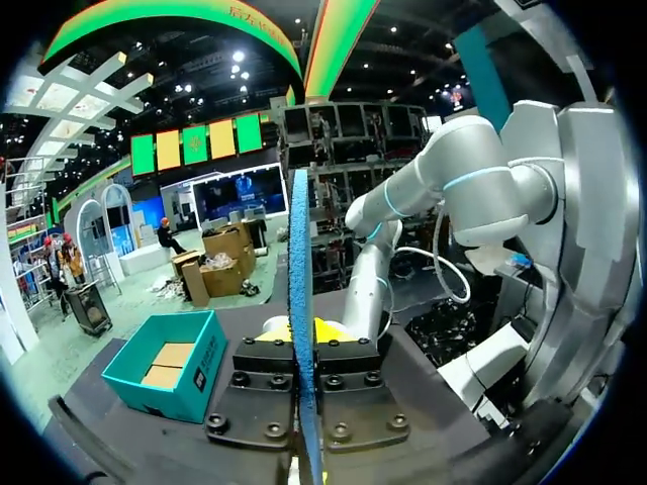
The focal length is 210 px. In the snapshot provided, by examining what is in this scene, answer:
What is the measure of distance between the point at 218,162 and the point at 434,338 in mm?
6977

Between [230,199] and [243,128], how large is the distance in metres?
2.365

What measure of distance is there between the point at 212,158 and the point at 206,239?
4.457m

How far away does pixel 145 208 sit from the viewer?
5.278 metres

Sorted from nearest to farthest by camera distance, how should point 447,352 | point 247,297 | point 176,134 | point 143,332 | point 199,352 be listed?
point 199,352
point 143,332
point 447,352
point 247,297
point 176,134

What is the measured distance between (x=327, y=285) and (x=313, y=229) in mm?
708

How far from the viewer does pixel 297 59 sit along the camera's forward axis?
3906 millimetres

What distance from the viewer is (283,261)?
12.802 ft

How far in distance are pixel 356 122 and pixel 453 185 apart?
7.199 ft

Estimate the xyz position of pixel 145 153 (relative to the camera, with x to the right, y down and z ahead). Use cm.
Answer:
(-565.7, -293.6, 496.7)

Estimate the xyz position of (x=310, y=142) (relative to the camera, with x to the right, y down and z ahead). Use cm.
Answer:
(-4.7, -102.1, 205.9)

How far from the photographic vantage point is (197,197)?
19.392 feet

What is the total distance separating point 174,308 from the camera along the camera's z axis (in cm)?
246.6

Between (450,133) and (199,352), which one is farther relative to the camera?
(199,352)

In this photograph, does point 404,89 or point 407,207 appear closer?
point 407,207

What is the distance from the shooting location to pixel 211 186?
595.9cm

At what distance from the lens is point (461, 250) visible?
281.9 centimetres

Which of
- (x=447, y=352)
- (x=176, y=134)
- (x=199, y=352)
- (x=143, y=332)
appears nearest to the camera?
(x=199, y=352)

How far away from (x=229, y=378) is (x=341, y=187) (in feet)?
6.899

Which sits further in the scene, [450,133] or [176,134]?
[176,134]

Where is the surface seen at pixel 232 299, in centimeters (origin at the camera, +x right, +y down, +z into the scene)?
(-111.7, 77.9, 264.7)

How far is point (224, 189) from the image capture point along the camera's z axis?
6.061m

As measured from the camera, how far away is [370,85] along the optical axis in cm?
565.9
